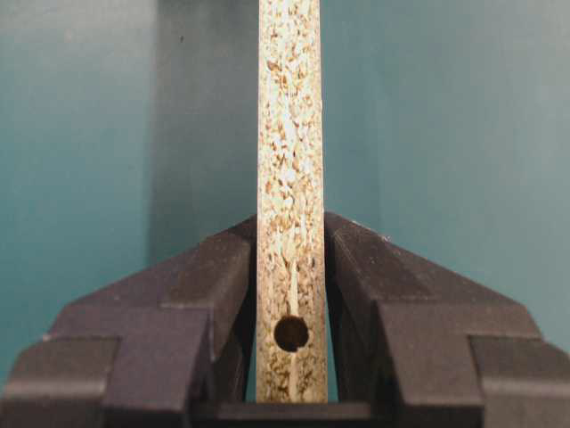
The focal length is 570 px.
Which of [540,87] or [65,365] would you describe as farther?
[540,87]

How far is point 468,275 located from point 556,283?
1.6cm

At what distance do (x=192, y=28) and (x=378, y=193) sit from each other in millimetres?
84

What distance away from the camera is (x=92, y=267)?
0.381ft

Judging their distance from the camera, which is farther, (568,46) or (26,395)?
(568,46)

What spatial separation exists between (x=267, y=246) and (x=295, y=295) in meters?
0.012

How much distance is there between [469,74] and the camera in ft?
0.609

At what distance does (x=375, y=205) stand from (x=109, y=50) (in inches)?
4.06

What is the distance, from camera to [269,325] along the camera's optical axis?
12.0 centimetres

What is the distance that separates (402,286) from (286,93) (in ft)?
0.190

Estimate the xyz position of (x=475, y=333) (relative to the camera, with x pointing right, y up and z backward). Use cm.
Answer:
(2.8, -1.8, -8.0)

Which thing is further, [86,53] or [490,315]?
[86,53]

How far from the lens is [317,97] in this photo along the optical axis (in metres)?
0.132

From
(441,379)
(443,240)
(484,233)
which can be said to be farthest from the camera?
(484,233)

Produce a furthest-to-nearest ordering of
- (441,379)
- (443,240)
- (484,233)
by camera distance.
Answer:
1. (484,233)
2. (443,240)
3. (441,379)

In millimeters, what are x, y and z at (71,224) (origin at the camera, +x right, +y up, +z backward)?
(-64, -4, -179)

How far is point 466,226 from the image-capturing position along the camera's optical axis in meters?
0.175

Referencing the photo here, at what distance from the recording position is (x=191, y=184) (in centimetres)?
18.1

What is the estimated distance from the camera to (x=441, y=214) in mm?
176

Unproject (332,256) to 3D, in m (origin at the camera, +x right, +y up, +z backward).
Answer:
(0.013, -0.010, -0.123)

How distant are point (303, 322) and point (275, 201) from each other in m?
0.027

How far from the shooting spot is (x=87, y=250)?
0.581ft

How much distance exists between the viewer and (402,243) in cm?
17.4
